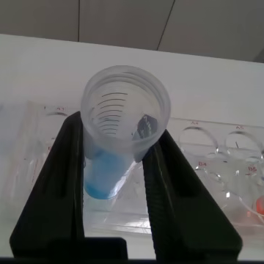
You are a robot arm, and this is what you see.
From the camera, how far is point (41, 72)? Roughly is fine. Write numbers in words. twenty-nine centimetres
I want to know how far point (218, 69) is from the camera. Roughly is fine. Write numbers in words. thirty-five centimetres
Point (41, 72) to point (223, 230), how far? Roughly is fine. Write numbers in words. twenty-eight centimetres
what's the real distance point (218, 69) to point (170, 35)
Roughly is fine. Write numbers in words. eighty-one centimetres
